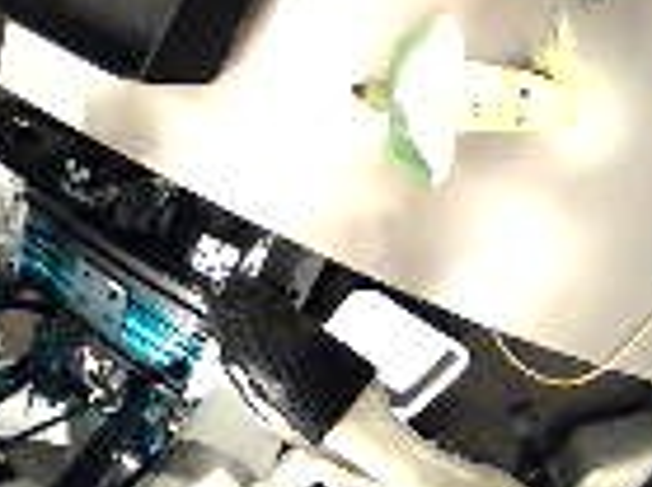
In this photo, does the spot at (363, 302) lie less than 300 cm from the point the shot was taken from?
Yes.
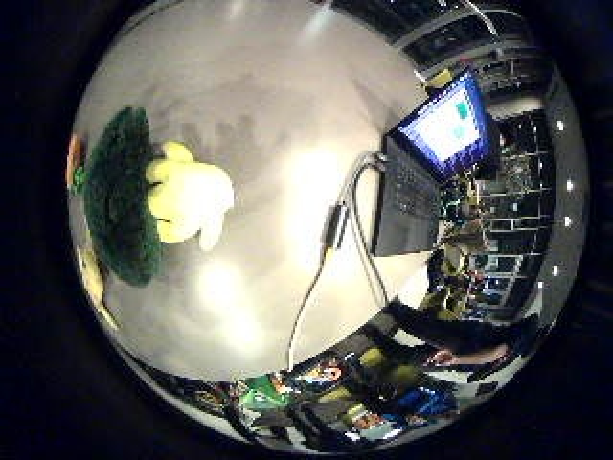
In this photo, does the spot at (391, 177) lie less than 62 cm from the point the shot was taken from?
Yes.
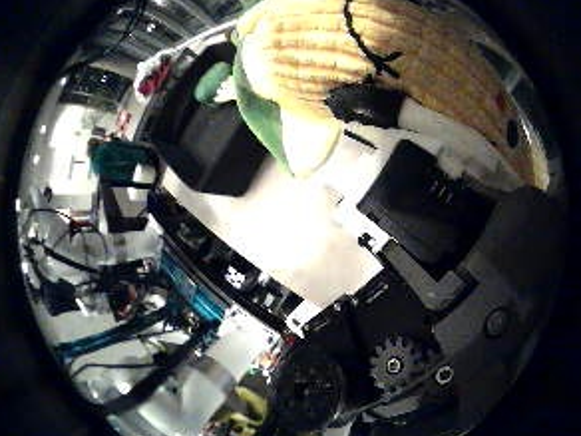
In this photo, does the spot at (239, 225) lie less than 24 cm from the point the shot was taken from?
No.
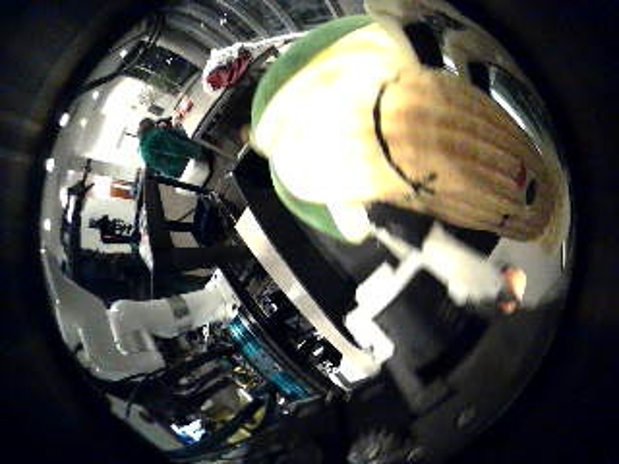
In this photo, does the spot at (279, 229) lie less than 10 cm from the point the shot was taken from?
No.
